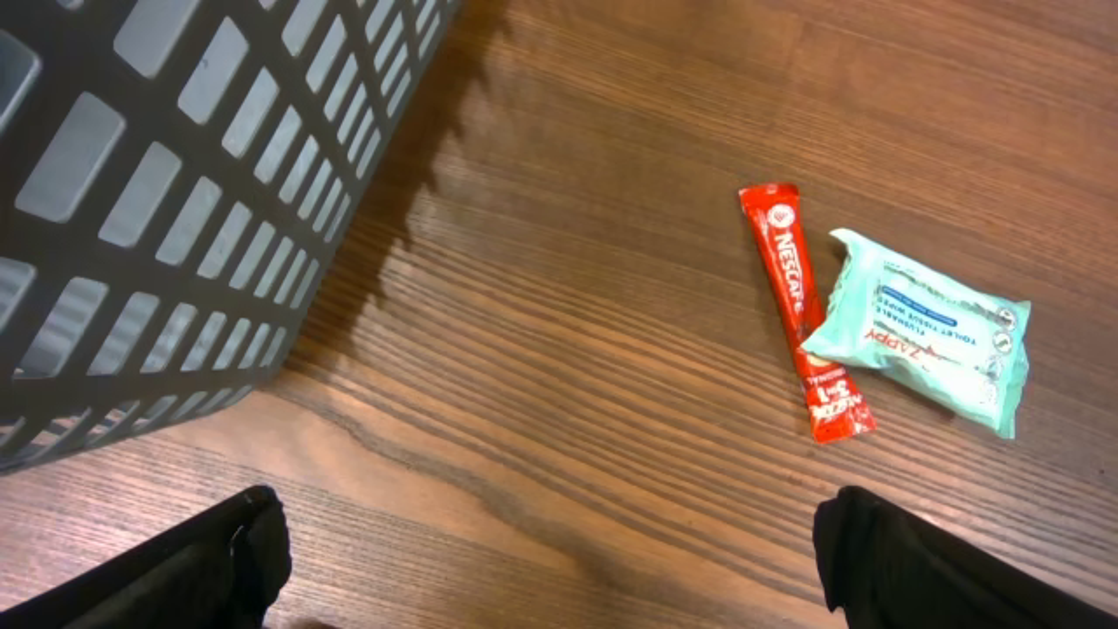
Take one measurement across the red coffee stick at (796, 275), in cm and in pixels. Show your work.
True span: about 15.2 cm
Edge pixels: (767, 183), (846, 435)
Apparent span = sqrt((846 - 767)^2 + (435 - 183)^2) = 264 px
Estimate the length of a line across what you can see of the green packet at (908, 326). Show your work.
True span: about 11.4 cm
Edge pixels: (831, 295), (1025, 374)
Apparent span = sqrt((1025 - 831)^2 + (374 - 295)^2) = 209 px
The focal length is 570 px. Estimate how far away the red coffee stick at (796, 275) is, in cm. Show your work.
Depth = focal length * true span / apparent span = 570 * 15.2 / 264 = 32.8 cm
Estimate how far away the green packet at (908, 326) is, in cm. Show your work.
Depth = focal length * true span / apparent span = 570 * 11.4 / 209 = 31.1 cm
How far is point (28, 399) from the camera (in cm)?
13.6
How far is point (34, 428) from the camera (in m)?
0.142
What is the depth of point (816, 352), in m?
0.317
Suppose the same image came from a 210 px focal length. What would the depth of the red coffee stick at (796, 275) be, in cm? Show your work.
Depth = focal length * true span / apparent span = 210 * 15.2 / 264 = 12.1 cm
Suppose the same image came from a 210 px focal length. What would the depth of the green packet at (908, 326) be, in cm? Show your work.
Depth = focal length * true span / apparent span = 210 * 11.4 / 209 = 11.5 cm
